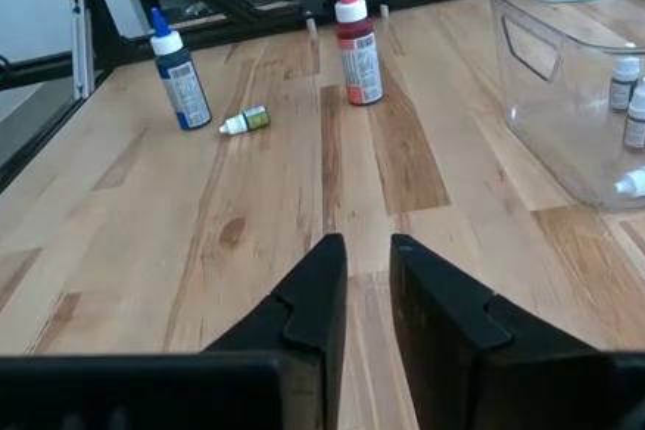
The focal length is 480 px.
**Question:** Would moving the gripper 0.2 m in its pointing direction leave it still before the small bottle located at 251,120?
**Answer:** Yes

**Question:** Which side of the fingers is the blue-capped bottle located at 173,56 on, and how far over?
**Answer:** 0.15 m to the left

**Question:** How far ahead along the tool axis is the red bottle located at 355,24 from the TCP?
**Answer:** Around 0.35 m

**Question:** How deep is the blue-capped bottle located at 173,56 relative to the fingertips, in the gripper's pointing direction?
**Answer:** Around 0.37 m

**Question:** How far is the small bottle located at 251,120 laterally from where the fingertips are?
**Answer:** 0.08 m to the left

